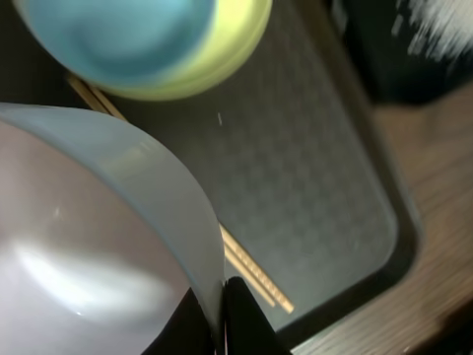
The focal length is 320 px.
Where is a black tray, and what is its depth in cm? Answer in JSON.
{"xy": [272, 138], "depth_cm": 26.8}
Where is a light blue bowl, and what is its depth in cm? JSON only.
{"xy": [118, 39], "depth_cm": 24.1}
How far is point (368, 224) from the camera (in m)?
0.28
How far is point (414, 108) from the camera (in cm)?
28.9
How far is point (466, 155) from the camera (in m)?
0.30
